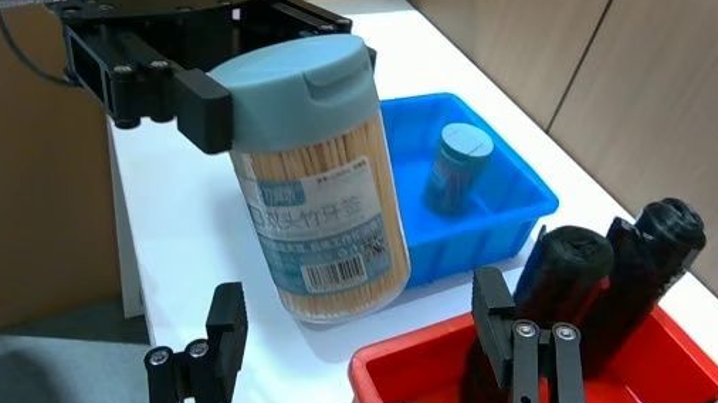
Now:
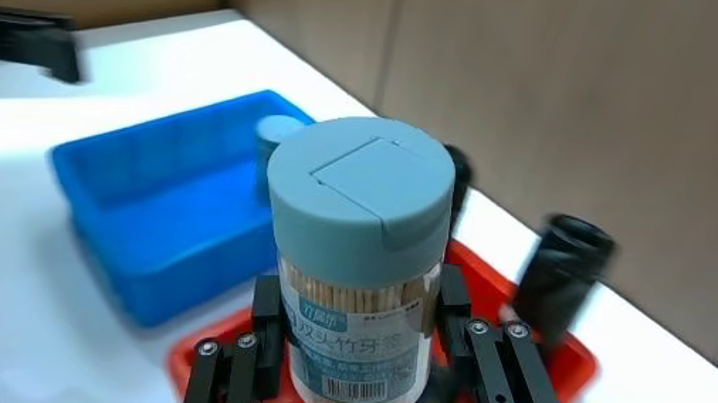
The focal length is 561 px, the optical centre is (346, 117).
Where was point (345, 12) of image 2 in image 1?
[535, 23]
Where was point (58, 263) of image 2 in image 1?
[234, 230]
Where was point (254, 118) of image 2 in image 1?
[436, 121]
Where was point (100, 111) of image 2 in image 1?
hidden
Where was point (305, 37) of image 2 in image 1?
[481, 41]
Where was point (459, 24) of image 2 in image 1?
[675, 60]
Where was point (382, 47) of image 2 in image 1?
[571, 67]
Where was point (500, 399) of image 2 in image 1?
on the gripper
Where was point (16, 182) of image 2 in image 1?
hidden
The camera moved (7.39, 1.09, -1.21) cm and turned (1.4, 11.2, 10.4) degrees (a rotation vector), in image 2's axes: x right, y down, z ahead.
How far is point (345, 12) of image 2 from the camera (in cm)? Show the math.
Match in image 1: (535, 23)
Lens distortion: small
Without the rotation = (535, 23) rotated by (-1.4, -11.2, -10.4) degrees = (401, 19)
Disparity in x = 401 - 345 = 56 px
Pixels from centre = 401 - 346 = 55 px
Depth = (focal length × move right - pixels from centre × move ahead) / disparity = (561 × 7.39 - 55 × (-1.21)) / 56 = (4145.79 - (-66.55)) / 56 = 4212.34 / 56 = 75.2 cm
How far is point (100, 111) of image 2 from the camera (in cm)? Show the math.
Match in image 1: hidden, so can't triangulate
Estimated depth ≈ 65.9 cm
